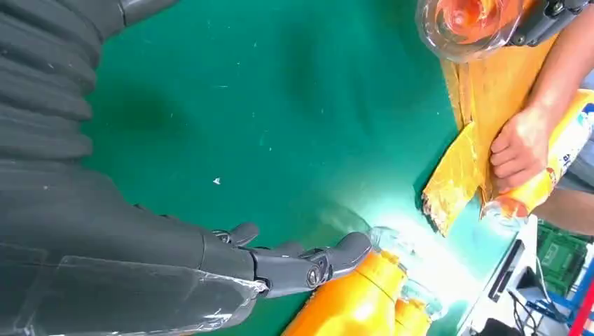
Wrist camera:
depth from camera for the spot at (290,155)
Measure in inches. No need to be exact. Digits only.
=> 9
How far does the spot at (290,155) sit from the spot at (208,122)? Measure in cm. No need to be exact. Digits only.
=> 7
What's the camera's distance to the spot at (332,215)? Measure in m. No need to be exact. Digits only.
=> 0.28
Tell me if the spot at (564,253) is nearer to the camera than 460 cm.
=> Yes
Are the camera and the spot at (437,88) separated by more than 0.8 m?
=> No
